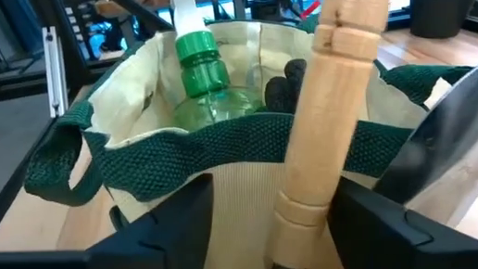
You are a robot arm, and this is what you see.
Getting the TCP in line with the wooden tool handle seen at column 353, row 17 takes 1.5 centimetres right and 5.7 centimetres up.
